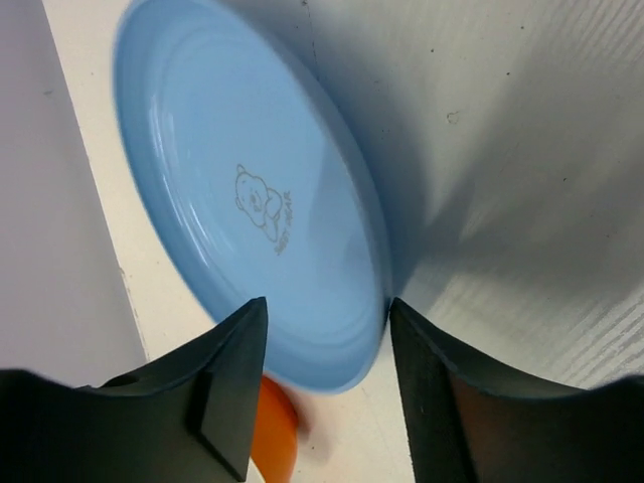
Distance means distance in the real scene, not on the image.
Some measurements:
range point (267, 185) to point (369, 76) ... 84 mm
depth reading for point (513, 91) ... 107 mm
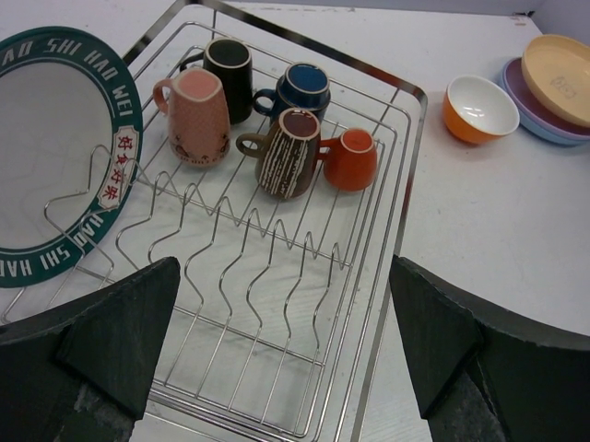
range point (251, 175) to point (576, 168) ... 541 mm
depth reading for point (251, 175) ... 442 mm
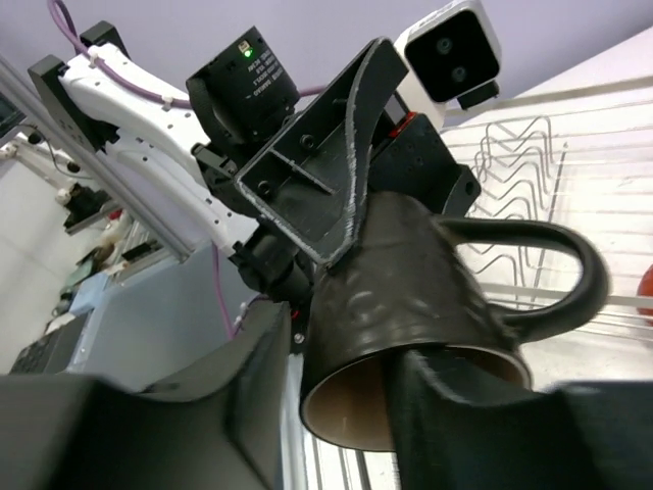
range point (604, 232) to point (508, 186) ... 153 mm
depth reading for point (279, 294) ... 568 mm
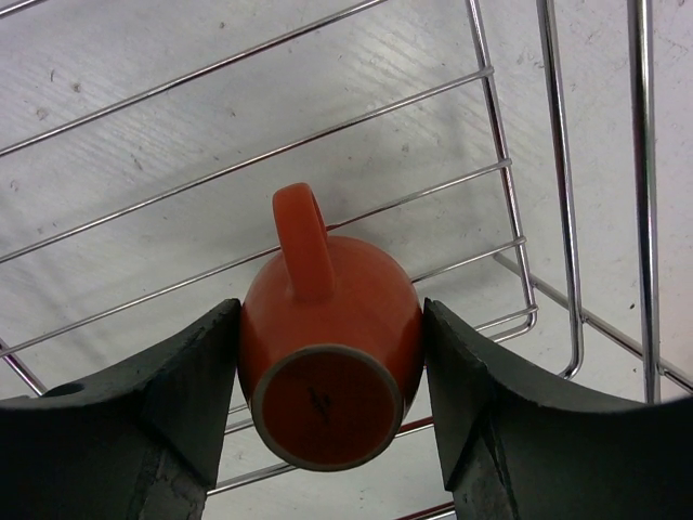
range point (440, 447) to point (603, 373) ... 138 mm
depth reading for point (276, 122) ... 151 mm
